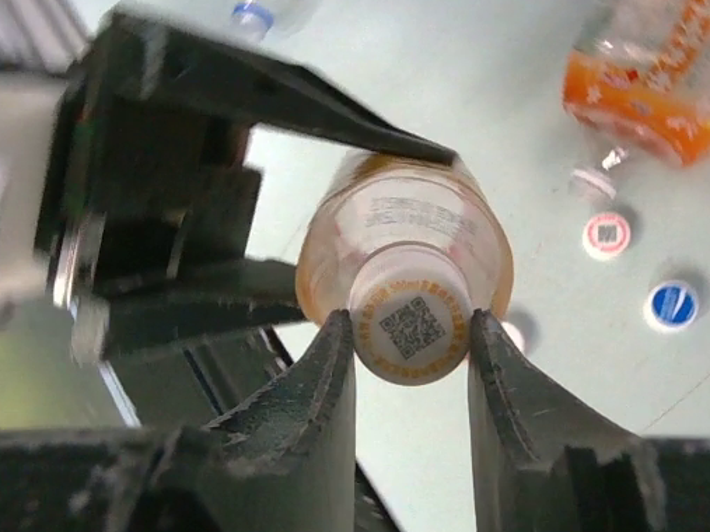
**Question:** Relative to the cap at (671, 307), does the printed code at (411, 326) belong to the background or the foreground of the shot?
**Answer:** The foreground.

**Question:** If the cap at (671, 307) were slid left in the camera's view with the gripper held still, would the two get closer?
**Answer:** Yes.

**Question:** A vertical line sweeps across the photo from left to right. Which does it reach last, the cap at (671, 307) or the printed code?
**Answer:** The cap.

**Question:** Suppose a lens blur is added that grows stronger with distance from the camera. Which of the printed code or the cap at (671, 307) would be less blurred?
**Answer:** The printed code.

